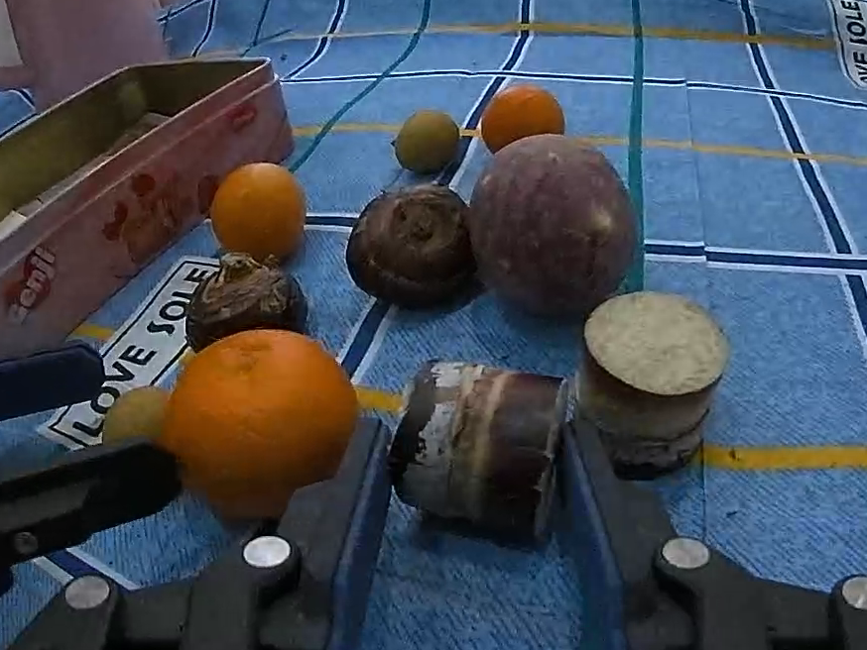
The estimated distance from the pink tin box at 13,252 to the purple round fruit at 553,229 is 7.3 inches.
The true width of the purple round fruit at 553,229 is 1.8 inches.
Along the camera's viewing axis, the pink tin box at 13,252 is 6.8 inches out.
